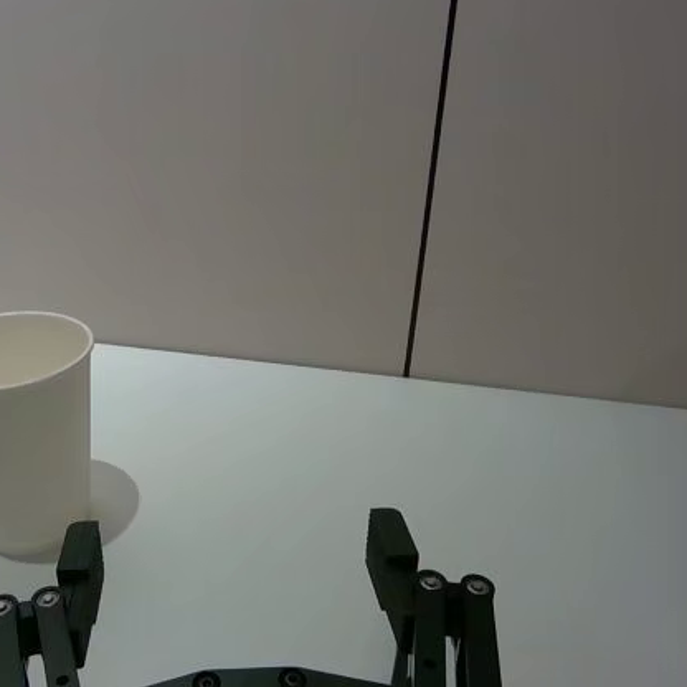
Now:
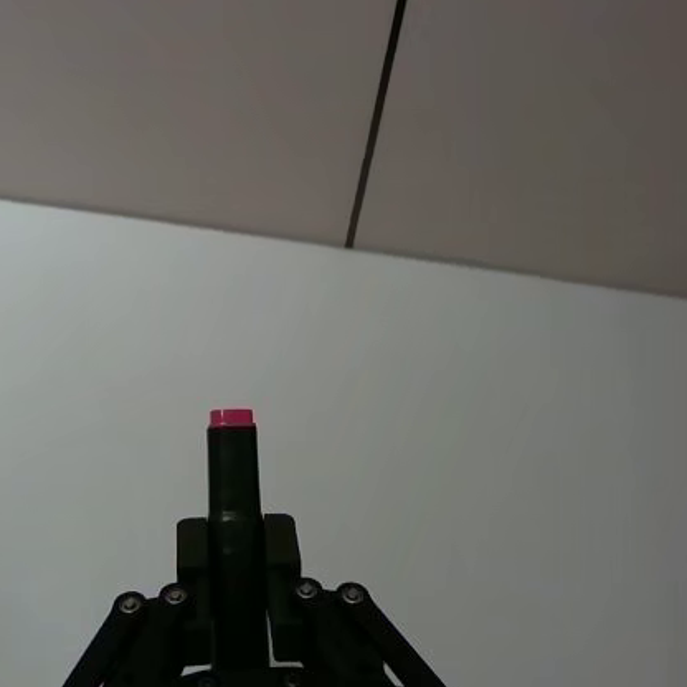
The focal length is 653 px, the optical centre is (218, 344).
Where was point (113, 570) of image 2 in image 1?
[252, 548]
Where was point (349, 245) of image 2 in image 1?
[405, 375]
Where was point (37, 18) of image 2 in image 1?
[199, 227]
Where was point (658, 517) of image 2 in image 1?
[659, 528]
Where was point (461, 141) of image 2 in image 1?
[475, 294]
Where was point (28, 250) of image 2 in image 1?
[173, 378]
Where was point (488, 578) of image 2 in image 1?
[532, 559]
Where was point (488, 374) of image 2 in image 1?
[517, 448]
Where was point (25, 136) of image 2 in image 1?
[177, 305]
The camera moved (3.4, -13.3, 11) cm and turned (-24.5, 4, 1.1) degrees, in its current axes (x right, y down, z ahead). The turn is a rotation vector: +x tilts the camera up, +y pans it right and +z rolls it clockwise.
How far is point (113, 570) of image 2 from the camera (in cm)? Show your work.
Same point in image 1: (252, 548)
Lens distortion: small
Corrected for the turn = (252, 548) rotated by (24.5, -4, -1.1) degrees = (206, 262)
Disparity in y = 262 - 570 = -308 px
Pixels from centre = 262 - 344 = -82 px
Depth = (focal length × move down - pixels from centre × move ahead) / disparity = (653 × (-13.3) - (-82) × 11) / (-308) = (-8684.9 - (-902)) / (-308) = -7782.9 / (-308) = 25.3 cm
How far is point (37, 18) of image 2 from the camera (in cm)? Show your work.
Same point in image 1: (199, 227)
Lens distortion: small
Corrected for the turn = (199, 227) rotated by (24.5, -4, -1.1) degrees = (138, -108)
Disparity in y = -108 - 18 = -126 px
Pixels from centre = -108 - 344 = -452 px
Depth = (focal length × move down - pixels from centre × move ahead) / disparity = (653 × (-13.3) - (-452) × 11) / (-126) = (-8684.9 - (-4972)) / (-126) = -3712.9 / (-126) = 29.5 cm
